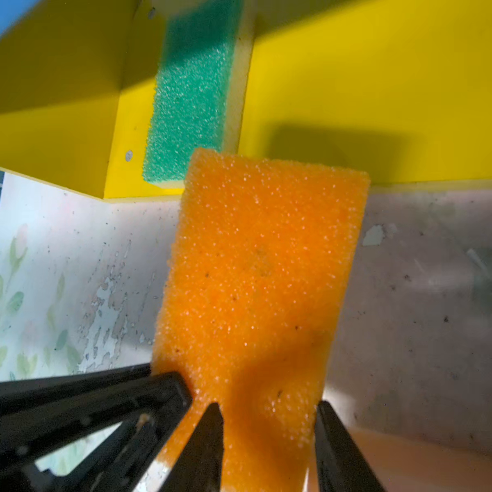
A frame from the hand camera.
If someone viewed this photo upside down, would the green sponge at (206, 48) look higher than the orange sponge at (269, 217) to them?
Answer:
No
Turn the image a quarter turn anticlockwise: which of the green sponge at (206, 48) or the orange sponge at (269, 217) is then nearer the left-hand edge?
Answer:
The green sponge
